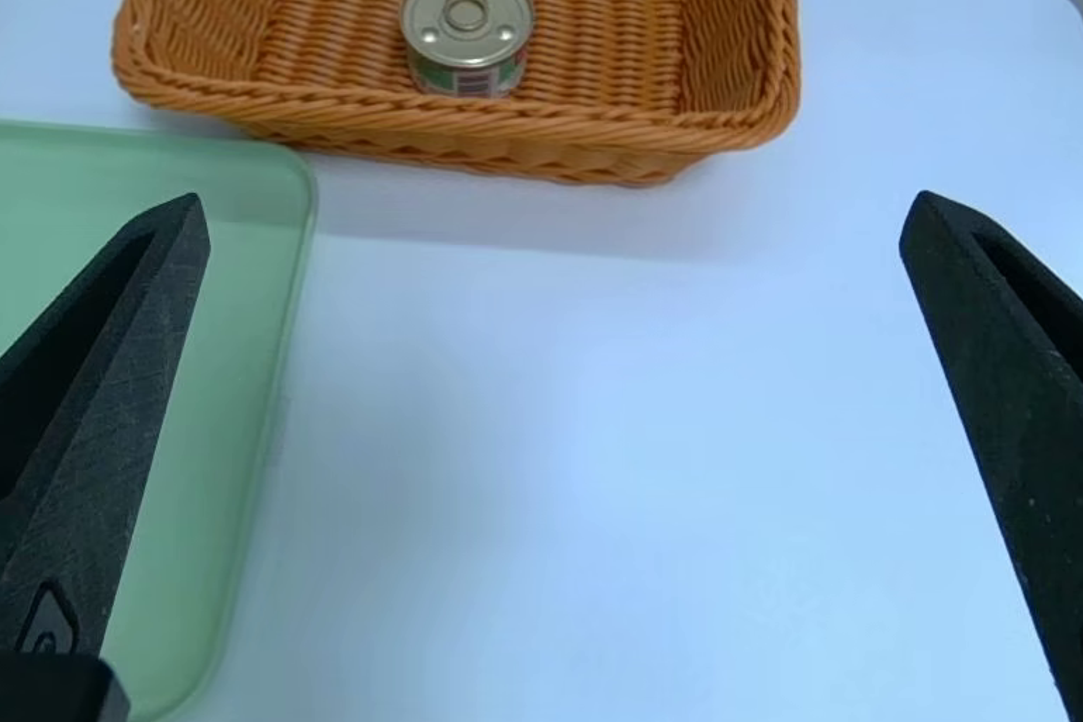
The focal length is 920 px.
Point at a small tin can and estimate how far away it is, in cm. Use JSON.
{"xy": [469, 7], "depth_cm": 45.1}
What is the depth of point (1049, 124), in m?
0.472
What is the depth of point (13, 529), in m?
0.069
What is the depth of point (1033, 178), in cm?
45.6
